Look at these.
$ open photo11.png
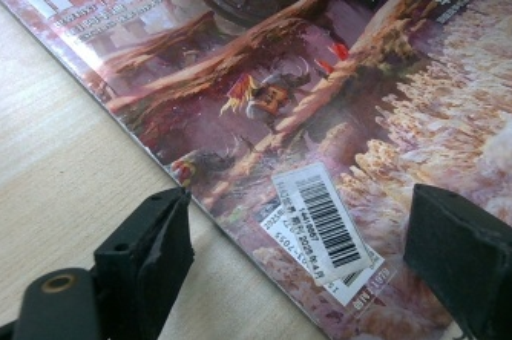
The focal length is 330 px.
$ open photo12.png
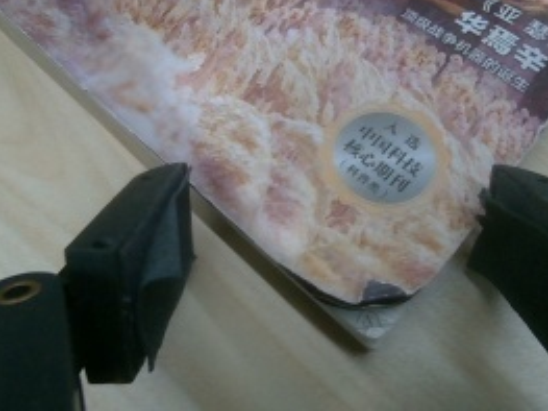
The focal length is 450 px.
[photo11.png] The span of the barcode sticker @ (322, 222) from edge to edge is 2 centimetres.
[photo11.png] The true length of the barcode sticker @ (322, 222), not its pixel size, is 4 centimetres.
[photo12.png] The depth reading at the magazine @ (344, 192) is 12 centimetres.
